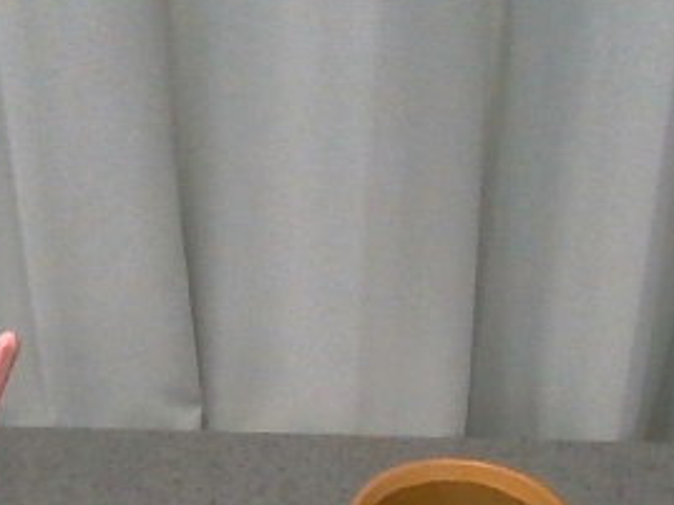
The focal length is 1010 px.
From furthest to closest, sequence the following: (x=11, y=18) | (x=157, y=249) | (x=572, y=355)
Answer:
(x=572, y=355) → (x=157, y=249) → (x=11, y=18)

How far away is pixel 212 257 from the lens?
622 mm

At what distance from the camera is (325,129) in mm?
566

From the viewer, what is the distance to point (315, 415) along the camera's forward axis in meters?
0.642

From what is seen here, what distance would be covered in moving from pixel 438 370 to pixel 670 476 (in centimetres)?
15.5

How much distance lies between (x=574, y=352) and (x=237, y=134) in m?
0.248

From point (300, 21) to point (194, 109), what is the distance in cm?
8.4

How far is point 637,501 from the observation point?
574 mm

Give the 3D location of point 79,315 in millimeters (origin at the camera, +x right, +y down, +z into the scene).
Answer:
(-156, 38, 605)

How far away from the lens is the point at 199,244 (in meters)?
0.620

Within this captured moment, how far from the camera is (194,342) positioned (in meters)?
0.635

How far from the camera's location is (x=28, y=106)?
1.797 ft

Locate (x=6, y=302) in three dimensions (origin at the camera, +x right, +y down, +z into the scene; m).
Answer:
(-0.207, 0.032, 0.627)

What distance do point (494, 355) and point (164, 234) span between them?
22.7 cm

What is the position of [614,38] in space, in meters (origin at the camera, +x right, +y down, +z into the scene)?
(0.149, -0.113, 0.560)

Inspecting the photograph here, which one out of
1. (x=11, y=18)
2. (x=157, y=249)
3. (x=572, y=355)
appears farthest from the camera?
(x=572, y=355)

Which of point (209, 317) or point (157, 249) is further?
point (209, 317)

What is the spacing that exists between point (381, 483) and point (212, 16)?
306mm

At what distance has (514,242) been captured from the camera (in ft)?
2.066

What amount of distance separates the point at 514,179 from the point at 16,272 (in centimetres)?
30.9

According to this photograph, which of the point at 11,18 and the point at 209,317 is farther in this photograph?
the point at 209,317

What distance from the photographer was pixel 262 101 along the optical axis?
579mm
